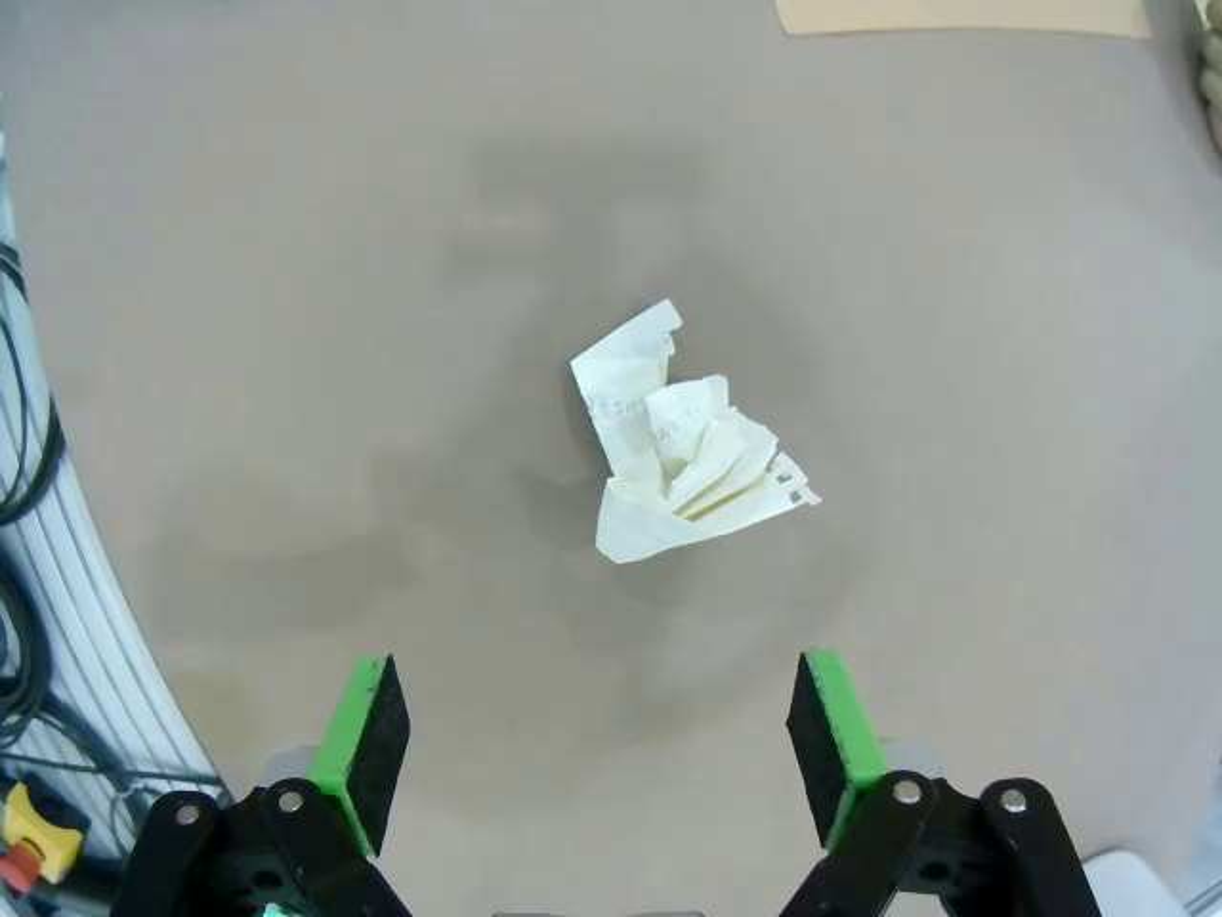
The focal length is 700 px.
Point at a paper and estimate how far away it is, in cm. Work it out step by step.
Pixel: (701, 472)
Edge pixels: (638, 318), (712, 535)
Size in the image = sqrt((712 - 638)^2 + (535 - 318)^2) = 229 px
Physical size: about 7.8 cm
Depth = focal length * physical size / size in the image = 700 * 7.8 / 229 = 23.8 cm
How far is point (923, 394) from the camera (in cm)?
25.1
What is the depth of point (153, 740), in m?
0.43
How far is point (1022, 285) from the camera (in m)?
0.24
